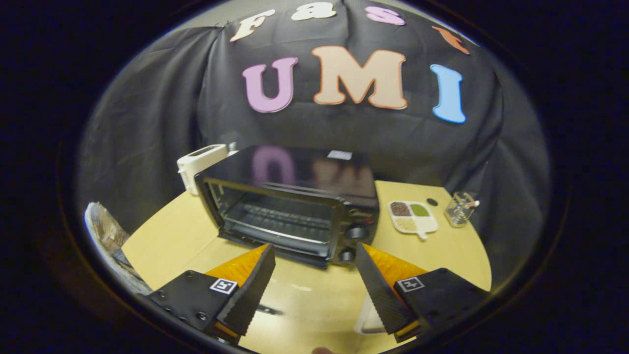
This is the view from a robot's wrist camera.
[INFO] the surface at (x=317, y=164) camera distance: 0.297 meters
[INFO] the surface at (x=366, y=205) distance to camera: 0.190 meters
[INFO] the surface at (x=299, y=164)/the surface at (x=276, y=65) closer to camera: the surface at (x=299, y=164)
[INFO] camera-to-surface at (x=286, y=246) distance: 0.293 meters
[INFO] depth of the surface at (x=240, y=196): 0.364 meters
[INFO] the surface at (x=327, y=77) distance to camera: 0.481 meters
